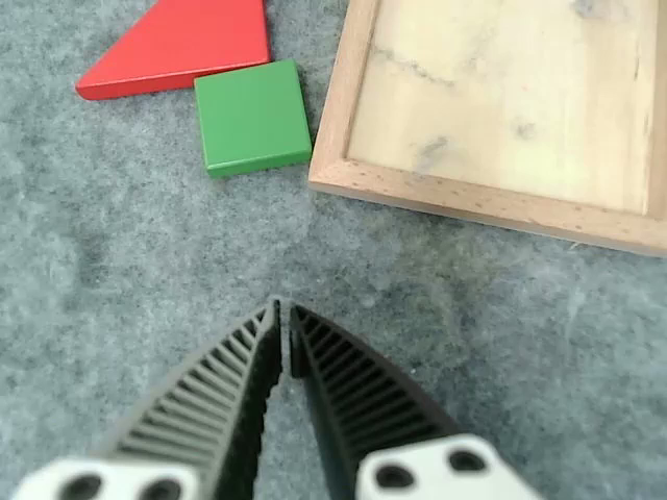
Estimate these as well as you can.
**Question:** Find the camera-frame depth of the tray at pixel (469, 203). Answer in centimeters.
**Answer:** 15.6 cm

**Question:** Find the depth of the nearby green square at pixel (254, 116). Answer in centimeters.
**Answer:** 16.6 cm

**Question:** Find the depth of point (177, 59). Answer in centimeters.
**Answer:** 17.5 cm

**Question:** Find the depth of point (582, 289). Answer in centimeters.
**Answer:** 15.7 cm

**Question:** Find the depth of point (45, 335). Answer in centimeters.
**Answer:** 16.1 cm

